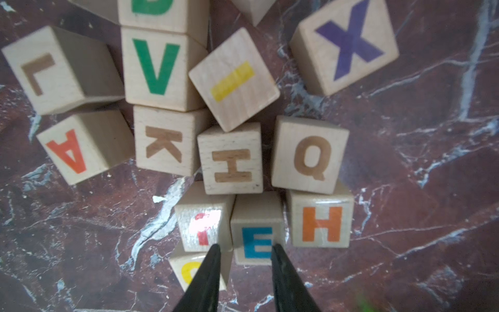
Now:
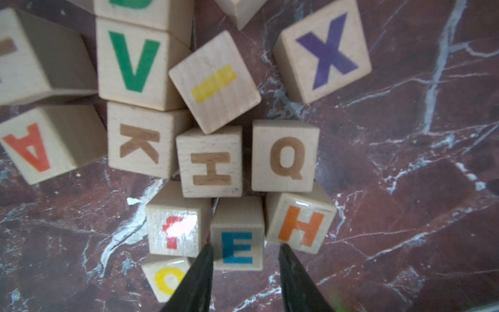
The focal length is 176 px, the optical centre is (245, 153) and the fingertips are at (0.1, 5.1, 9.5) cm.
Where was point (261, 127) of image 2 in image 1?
[288, 126]
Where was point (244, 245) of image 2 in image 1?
[265, 239]
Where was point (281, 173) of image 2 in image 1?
[304, 172]
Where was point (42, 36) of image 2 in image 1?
[75, 49]
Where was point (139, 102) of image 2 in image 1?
[162, 105]
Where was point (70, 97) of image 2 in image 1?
[99, 104]
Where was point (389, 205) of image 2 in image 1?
[420, 199]
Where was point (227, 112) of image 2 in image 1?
[245, 109]
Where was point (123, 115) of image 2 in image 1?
[148, 118]
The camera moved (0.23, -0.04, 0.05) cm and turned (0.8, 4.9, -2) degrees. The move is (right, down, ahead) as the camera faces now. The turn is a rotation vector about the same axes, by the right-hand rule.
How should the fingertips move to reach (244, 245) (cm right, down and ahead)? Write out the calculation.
Match in image 1: (265, 239)
Lens distortion: small
With the camera's turn undone = (265, 239) rotated by (-0.8, -4.9, 2) degrees = (247, 242)
Shift in x = 247 - 244 = 3 px, too small to triangulate
Estimated depth ~ 9.3 cm
Right of the camera ~ 0.0 cm
Down from the camera ~ 4.6 cm
From the fingertips = (right, down, depth) - fingertips = (0.0, 4.6, 9.3) - (0.1, 5.1, 9.5) = (-0.1, -0.5, -0.2) cm
If I closed now, would that point be between the fingertips? yes
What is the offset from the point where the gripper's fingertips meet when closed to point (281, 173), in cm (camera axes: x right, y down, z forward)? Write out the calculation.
Match in image 1: (304, 172)
Lens distortion: small
With the camera's turn undone = (304, 172) rotated by (-0.8, -4.9, 2) degrees = (287, 176)
Shift in x = 287 - 281 = 6 px, too small to triangulate
Estimated depth ~ 8.4 cm
Right of the camera = (x - centre x) * depth / focal length = (281 - 245) * 8.4 / 176 = 1.7 cm
Down from the camera = (y - centre y) * depth / focal length = (173 - 153) * 8.4 / 176 = 1.0 cm
From the fingertips = (right, down, depth) - fingertips = (1.7, 1.0, 8.4) - (0.1, 5.1, 9.5) = (1.6, -4.1, -1.1) cm
If I closed now, would that point be between the fingertips? no
